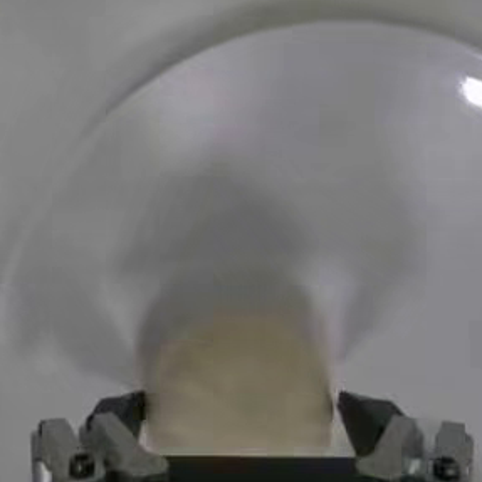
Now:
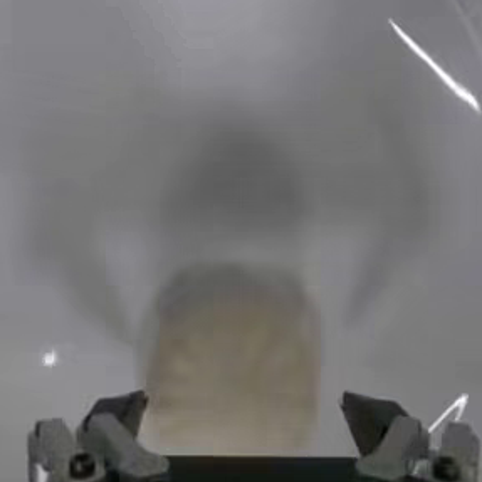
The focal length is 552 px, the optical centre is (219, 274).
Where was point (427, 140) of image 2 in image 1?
out of view
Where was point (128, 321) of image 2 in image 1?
out of view
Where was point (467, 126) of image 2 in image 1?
out of view
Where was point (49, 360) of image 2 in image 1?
out of view
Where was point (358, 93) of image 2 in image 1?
out of view
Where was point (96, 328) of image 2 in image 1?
out of view
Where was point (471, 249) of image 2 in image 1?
out of view
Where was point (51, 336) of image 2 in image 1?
out of view
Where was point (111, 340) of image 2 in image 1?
out of view
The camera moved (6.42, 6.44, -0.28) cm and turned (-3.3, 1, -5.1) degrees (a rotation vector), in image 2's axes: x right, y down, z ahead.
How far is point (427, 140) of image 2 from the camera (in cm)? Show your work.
Match in image 1: out of view, so can't triangulate
Depth by eye ~ 27.0 cm
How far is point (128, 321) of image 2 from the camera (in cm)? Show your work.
Match in image 1: out of view, so can't triangulate
Depth by eye ~ 25.7 cm
